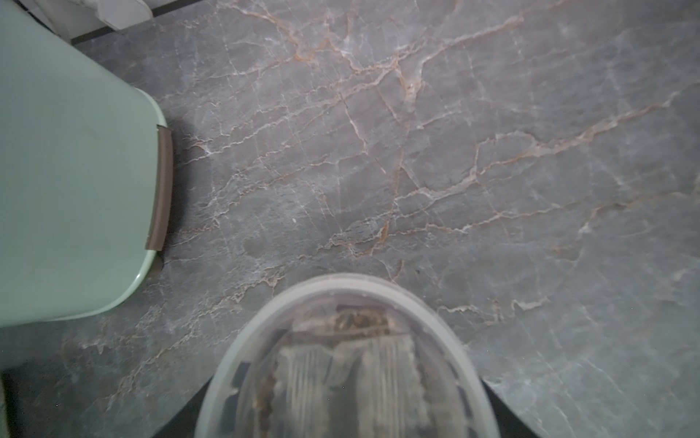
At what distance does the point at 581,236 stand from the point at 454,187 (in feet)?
0.201

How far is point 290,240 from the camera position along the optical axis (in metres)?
0.143

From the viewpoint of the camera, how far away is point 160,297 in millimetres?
154

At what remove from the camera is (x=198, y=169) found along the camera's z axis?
0.533 feet

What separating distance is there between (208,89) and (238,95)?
0.025 metres

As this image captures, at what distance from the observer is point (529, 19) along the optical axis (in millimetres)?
136

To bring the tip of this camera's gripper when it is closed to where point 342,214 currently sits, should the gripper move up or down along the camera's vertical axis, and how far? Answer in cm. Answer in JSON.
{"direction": "up", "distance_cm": 5.3}

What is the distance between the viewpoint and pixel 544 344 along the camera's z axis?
0.371 feet

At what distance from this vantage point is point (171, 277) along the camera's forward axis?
0.507ft

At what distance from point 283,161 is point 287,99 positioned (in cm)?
3.9

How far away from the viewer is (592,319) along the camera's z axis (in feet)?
0.364

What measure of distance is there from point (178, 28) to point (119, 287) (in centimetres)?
17.7

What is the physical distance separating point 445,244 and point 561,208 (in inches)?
2.24

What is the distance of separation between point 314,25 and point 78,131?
0.140m

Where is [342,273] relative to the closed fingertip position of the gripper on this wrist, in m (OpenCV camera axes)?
(-0.001, -0.022, 0.040)

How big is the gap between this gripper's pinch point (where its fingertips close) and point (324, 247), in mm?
57

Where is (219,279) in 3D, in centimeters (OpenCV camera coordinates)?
(-7.5, 3.4, 14.8)

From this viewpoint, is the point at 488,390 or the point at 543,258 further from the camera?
the point at 543,258

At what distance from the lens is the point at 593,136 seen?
0.122 m

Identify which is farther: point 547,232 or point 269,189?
point 269,189

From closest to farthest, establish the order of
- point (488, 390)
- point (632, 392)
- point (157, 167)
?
point (488, 390), point (632, 392), point (157, 167)

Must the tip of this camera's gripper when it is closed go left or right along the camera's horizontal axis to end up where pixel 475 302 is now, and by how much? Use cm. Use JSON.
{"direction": "right", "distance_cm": 6.5}

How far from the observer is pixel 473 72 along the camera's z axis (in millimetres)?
138

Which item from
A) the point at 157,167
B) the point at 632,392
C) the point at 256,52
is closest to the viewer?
the point at 632,392

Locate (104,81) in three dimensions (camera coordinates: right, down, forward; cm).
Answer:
(-12.8, -6.8, 13.0)

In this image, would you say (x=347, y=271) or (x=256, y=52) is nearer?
(x=347, y=271)

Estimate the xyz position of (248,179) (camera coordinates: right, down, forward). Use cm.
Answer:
(-5.9, -2.3, 15.4)
